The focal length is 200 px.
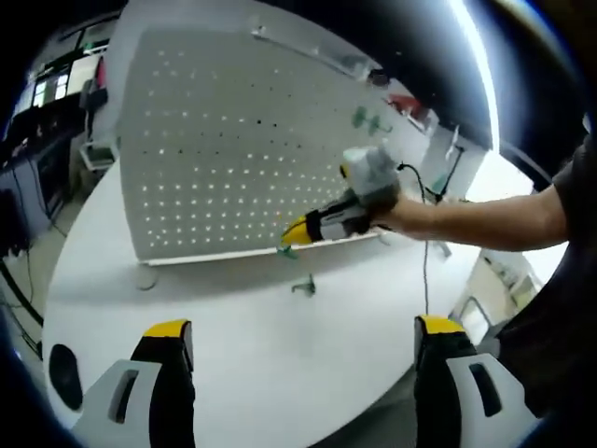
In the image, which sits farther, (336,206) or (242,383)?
(336,206)

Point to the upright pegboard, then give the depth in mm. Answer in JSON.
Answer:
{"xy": [225, 141], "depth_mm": 237}

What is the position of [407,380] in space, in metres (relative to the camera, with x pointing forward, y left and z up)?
(0.243, -0.194, -0.279)

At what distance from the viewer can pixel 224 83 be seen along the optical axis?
183 millimetres

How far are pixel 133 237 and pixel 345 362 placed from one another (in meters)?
0.399

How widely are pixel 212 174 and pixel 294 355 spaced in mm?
293

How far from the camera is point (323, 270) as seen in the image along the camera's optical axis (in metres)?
0.435

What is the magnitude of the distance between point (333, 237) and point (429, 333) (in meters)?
0.190

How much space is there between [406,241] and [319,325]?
0.568 meters

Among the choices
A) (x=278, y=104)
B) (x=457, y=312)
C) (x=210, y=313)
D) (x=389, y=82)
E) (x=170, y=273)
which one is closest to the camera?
(x=278, y=104)

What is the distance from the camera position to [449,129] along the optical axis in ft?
11.679

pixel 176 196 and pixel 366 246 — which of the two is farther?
pixel 366 246

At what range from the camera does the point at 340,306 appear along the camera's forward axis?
0.362 m

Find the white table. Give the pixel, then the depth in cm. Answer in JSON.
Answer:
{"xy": [233, 326], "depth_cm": 26.4}

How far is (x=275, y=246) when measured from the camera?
0.428 metres

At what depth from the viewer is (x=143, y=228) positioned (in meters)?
0.238

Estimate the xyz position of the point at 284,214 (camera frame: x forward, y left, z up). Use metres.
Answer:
(0.381, 0.031, 0.027)

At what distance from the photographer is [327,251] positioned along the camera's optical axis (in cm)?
49.8

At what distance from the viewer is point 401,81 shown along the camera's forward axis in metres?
2.841
